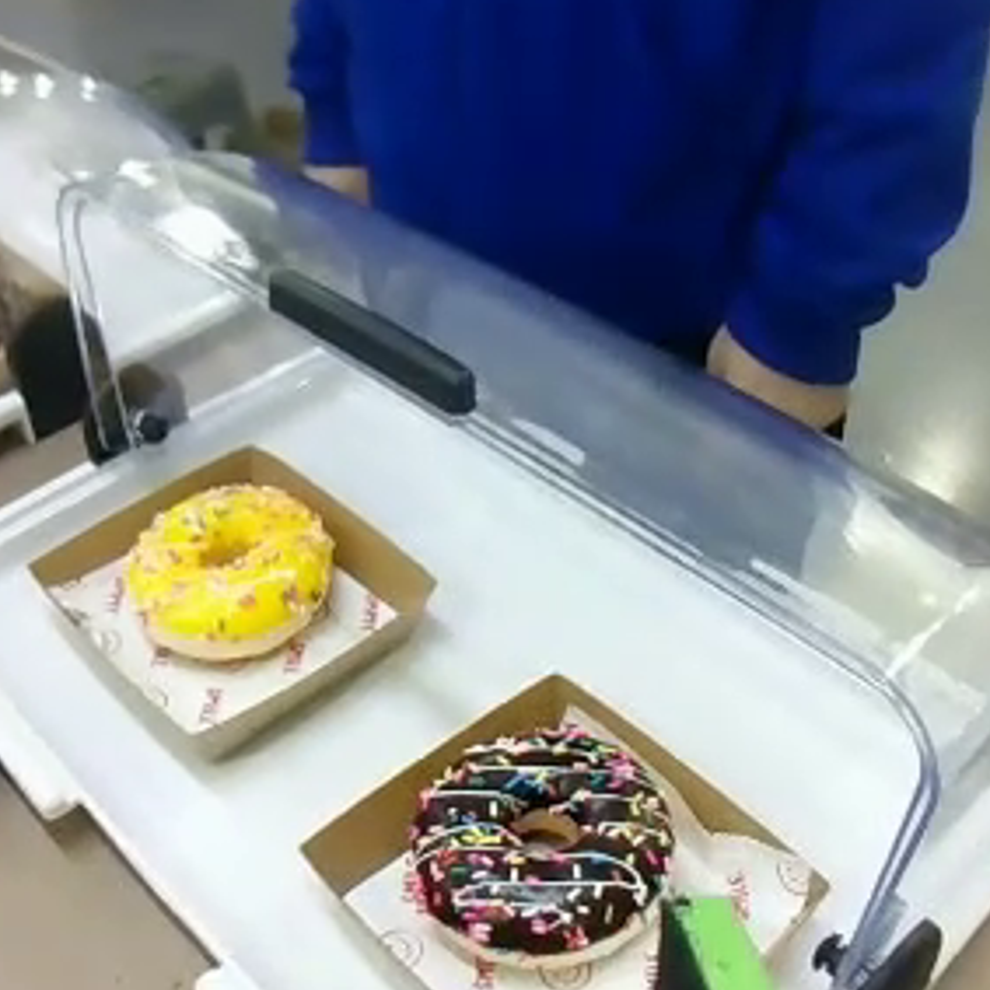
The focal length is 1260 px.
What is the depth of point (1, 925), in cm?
46.3
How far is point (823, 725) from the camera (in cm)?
50.3
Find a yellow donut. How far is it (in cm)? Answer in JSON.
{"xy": [229, 575], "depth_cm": 54.1}
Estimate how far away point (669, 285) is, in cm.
75.3
